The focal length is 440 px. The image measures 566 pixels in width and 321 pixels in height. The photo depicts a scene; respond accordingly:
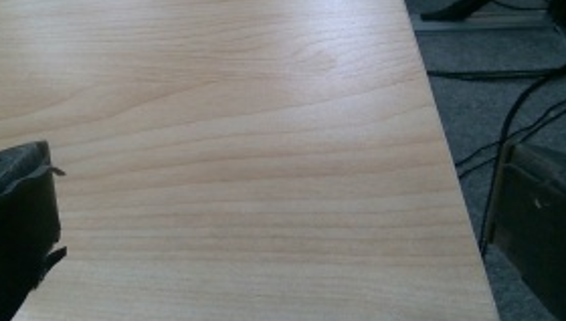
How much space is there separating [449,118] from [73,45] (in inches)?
36.18

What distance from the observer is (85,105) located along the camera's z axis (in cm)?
18.1

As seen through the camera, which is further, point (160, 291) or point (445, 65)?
point (445, 65)

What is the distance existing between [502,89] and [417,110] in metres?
0.993

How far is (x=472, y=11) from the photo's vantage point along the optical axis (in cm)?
120.5

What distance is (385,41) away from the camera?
0.199 metres

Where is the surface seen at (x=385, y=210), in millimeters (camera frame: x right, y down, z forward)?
(31, 16, 143)

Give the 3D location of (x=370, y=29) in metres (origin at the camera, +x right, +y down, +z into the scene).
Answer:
(0.040, -0.061, 0.206)

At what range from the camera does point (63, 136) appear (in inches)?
6.69

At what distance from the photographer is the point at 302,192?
0.148 meters

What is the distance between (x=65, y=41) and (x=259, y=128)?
125 mm

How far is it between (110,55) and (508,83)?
1.051 metres

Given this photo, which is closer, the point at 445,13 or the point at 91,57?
the point at 91,57

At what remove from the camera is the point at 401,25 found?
20.6 cm

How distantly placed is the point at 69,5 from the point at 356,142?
0.190 m

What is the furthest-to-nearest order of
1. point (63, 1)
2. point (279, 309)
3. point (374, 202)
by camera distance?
point (63, 1) → point (374, 202) → point (279, 309)

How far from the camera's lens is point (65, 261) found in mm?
134

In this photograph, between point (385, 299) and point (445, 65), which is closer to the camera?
point (385, 299)

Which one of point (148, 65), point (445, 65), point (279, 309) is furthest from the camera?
point (445, 65)

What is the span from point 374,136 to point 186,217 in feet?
0.239

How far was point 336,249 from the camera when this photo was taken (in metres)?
0.135

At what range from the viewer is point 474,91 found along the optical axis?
3.439ft

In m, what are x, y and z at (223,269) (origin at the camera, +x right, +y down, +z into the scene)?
(-0.018, 0.032, 0.131)
